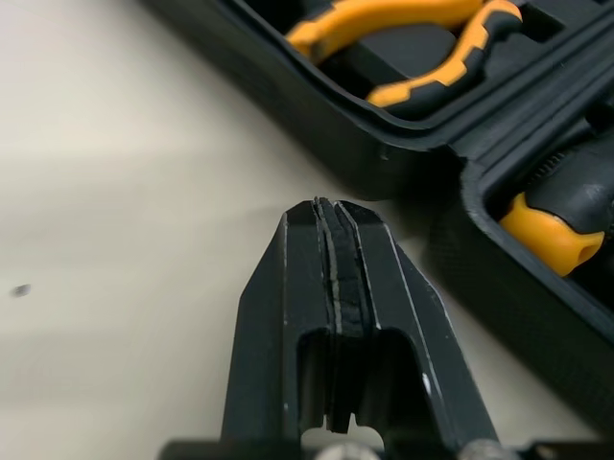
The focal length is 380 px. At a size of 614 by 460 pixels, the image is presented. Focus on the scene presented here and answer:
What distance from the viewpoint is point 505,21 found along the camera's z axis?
0.413 ft

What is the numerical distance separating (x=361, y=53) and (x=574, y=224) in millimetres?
78

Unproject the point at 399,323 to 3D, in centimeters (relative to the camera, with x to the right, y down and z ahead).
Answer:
(1.4, 1.4, 5.5)

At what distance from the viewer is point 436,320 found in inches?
2.29

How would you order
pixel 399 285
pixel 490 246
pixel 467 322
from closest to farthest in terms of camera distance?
pixel 399 285 → pixel 490 246 → pixel 467 322

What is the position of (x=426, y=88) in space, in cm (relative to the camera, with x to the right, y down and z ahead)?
(3.5, -4.0, 10.7)

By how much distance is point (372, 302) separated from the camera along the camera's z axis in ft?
0.19

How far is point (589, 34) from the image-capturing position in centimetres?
12.8

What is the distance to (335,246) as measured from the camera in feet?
0.22

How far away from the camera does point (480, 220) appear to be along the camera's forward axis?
8.3 cm

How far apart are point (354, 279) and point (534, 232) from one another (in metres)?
0.06

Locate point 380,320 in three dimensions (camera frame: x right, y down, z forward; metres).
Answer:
(0.011, 0.013, 0.055)

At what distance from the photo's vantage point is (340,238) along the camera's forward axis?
6.9 centimetres

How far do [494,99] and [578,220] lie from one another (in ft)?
0.13

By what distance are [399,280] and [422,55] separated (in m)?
0.09

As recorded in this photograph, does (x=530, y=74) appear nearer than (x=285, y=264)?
No

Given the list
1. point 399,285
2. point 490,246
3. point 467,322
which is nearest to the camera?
point 399,285

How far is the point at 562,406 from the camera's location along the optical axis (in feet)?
0.32

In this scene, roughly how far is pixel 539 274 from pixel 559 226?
1.6 centimetres

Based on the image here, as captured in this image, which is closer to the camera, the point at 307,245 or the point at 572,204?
the point at 307,245

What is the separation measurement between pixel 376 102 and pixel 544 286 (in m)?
0.06

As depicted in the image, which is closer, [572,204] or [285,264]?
[285,264]

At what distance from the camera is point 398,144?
0.09m
